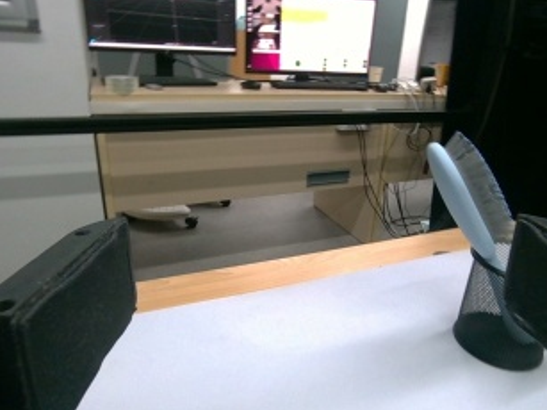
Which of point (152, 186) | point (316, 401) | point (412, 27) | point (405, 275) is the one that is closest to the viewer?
point (316, 401)

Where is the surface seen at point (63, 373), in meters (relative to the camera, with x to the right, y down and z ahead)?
(-0.035, 0.028, 0.064)

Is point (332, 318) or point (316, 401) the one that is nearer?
point (316, 401)

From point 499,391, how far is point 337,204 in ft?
5.847

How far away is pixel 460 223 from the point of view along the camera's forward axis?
1.104 feet

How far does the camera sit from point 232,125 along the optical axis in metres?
1.119

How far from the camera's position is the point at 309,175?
5.433ft

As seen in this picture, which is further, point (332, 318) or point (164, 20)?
point (164, 20)

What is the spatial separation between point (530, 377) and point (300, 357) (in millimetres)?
214

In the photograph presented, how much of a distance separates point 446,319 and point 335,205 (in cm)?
170.5

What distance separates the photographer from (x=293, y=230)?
2.041 metres

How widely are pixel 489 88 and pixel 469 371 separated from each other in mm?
1321

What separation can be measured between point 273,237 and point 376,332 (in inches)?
61.43

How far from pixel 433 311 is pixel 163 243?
1601 millimetres

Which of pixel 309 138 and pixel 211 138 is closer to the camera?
pixel 211 138

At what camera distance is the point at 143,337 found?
384 mm

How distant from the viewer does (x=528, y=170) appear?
1518 mm

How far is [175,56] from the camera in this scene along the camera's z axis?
68.92 inches

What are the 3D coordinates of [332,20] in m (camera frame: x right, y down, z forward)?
(0.265, -0.832, 1.739)

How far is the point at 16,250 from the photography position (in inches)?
50.79

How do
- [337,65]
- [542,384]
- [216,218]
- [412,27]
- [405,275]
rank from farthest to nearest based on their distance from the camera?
[412,27] → [216,218] → [337,65] → [405,275] → [542,384]

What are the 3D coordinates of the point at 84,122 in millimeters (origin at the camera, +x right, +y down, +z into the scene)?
(-474, -208, 973)

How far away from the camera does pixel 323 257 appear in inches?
23.09
